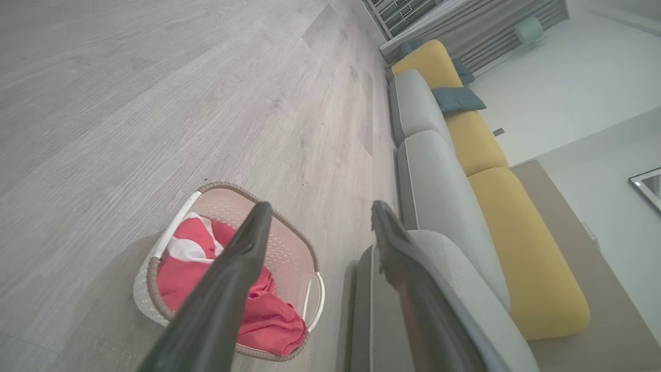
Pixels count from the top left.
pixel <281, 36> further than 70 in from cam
nope
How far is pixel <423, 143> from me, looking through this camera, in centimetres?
178.4 cm
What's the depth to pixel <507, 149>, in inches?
97.5 in
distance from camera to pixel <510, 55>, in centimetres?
350.6 cm
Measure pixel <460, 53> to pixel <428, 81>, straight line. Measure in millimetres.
1231 mm
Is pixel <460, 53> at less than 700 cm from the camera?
yep
